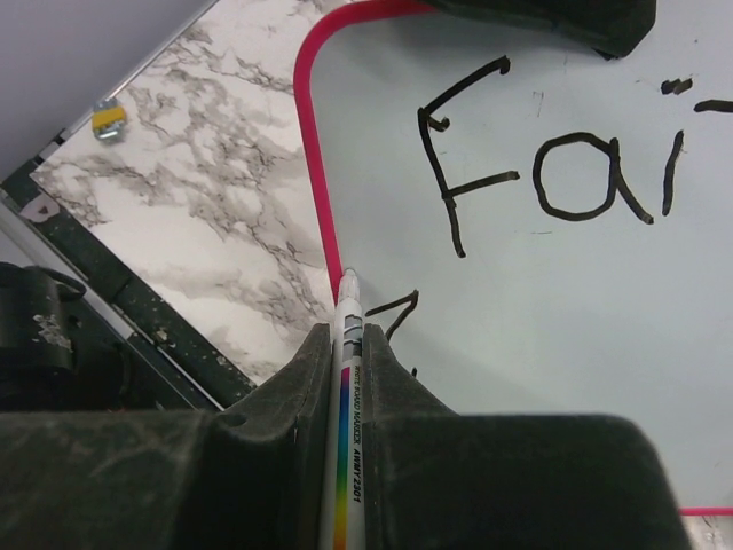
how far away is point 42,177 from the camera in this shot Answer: approximately 442 mm
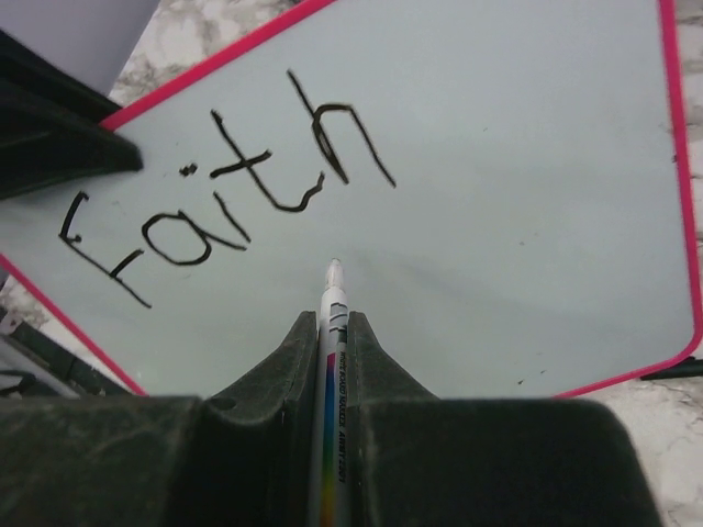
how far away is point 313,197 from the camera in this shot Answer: approximately 218 mm
